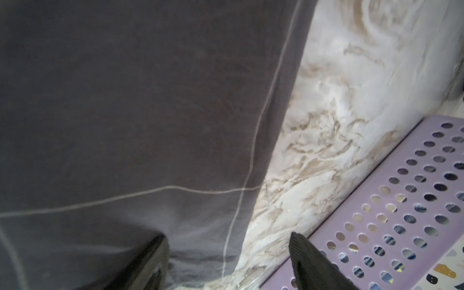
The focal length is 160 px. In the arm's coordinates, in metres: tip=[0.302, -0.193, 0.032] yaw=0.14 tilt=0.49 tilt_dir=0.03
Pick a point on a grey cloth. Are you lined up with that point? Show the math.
Grey cloth: pixel (147, 91)
Where the gripper would land: (219, 218)
Offset right in the image ≈ -0.024 m
Offset up in the image ≈ 0.078 m
Image right, in the arm's axes = (cos(yaw), sin(yaw)) = (cos(0.14), sin(0.14)) = (0.990, 0.140)
Image up, in the arm's axes = (-sin(yaw), cos(yaw)) = (-0.140, 0.990)
Move = offset right × image right + offset up × image up = -0.024 × (0.990, 0.140) + 0.078 × (-0.140, 0.990) = (-0.035, 0.074) m
Goal = tip + move = (0.302, -0.193) + (-0.035, 0.074) = (0.267, -0.119) m
Length of the move = √((-0.035)² + 0.074²) = 0.082 m
Lined up (within 0.02 m)? 0.082 ≥ 0.02, so no
